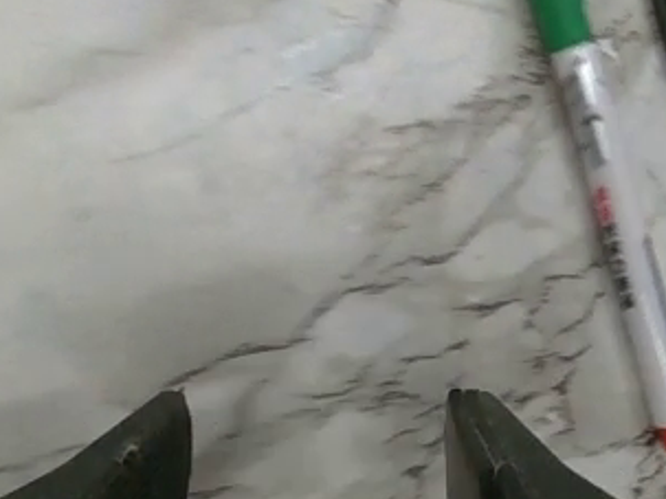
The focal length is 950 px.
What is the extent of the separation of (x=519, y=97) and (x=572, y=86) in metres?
0.01

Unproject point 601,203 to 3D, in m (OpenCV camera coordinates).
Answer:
(0.062, -0.011, 0.219)

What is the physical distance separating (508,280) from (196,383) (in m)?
0.07

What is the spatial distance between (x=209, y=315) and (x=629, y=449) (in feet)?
0.36

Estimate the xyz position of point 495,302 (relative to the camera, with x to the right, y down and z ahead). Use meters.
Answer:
(0.037, 0.012, 0.217)

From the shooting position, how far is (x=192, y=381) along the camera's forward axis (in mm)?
192

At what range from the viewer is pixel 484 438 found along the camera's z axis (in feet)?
0.38

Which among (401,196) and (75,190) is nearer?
(75,190)

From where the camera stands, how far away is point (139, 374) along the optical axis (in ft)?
0.62

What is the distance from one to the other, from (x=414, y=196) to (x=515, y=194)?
2.6 cm

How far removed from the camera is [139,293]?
0.19 meters

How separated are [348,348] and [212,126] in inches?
2.15

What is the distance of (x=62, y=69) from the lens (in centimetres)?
18.4

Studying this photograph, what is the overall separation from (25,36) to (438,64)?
8.6 centimetres

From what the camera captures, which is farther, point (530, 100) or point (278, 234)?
point (530, 100)

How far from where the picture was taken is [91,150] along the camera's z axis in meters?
0.19

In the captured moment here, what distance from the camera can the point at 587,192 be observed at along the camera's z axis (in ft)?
0.74

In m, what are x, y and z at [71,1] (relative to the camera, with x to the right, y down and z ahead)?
(-0.050, -0.047, 0.185)

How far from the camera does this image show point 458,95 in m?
0.21

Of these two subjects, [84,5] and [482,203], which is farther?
[482,203]

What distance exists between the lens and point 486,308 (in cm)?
21.6
